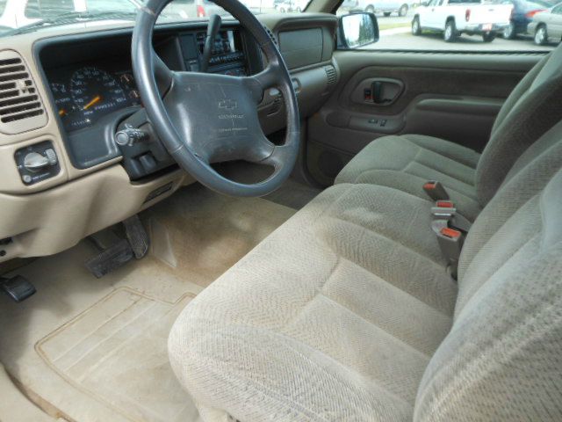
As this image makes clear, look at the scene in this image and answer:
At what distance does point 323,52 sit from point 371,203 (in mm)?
1231

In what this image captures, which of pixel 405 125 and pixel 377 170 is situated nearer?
pixel 377 170

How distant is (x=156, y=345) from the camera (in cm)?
140

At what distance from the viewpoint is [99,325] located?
146 centimetres

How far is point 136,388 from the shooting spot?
1256 mm

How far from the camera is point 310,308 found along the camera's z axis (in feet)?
2.85

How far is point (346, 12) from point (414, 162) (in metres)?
1.15

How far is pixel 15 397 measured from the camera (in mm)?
1189

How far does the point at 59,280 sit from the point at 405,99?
1710mm

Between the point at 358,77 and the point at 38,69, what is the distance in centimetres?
163

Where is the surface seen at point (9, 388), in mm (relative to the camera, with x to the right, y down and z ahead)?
(-750, 489, 1206)

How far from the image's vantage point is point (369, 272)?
1.01 metres

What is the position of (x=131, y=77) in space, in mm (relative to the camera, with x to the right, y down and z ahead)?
(-460, -409, 1343)

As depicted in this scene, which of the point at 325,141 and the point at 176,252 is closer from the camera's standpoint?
the point at 176,252

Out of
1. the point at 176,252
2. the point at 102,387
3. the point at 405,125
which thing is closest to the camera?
the point at 102,387

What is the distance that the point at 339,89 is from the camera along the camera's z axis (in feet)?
7.66

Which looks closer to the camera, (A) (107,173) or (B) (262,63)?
(A) (107,173)

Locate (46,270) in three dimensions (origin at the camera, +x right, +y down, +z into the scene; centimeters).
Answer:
(-85, 22, 159)

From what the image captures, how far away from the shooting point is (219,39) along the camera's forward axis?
160 cm

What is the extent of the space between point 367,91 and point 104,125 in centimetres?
145

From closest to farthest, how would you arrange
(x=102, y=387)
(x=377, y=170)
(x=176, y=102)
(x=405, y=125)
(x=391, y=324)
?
(x=391, y=324)
(x=176, y=102)
(x=102, y=387)
(x=377, y=170)
(x=405, y=125)

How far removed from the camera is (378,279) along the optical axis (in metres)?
0.99

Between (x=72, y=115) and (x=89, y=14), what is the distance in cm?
39
